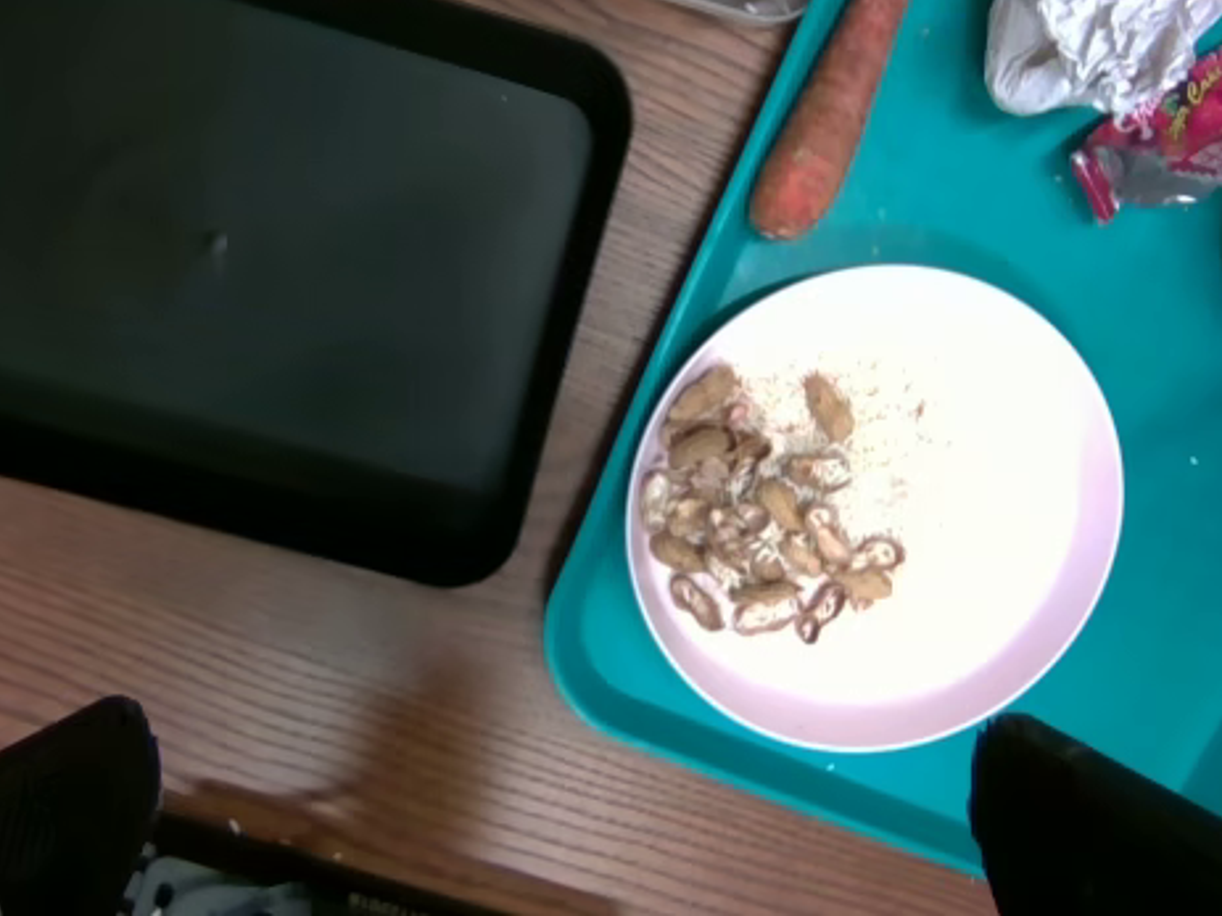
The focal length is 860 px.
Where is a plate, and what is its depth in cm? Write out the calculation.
Location: (983, 452)
Edge pixels: (694, 688), (1054, 328)
Span in the image = sqrt((1054 - 694)^2 + (688 - 328)^2) = 509 px
Physical span ≈ 18.9 cm
Distance = focal length * physical span / span in the image = 860 * 18.9 / 509 = 31.9 cm
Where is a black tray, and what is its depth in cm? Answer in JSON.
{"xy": [170, 212], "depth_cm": 30.6}
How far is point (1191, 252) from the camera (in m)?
0.324
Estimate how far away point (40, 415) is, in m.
0.317
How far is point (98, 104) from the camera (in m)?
0.298
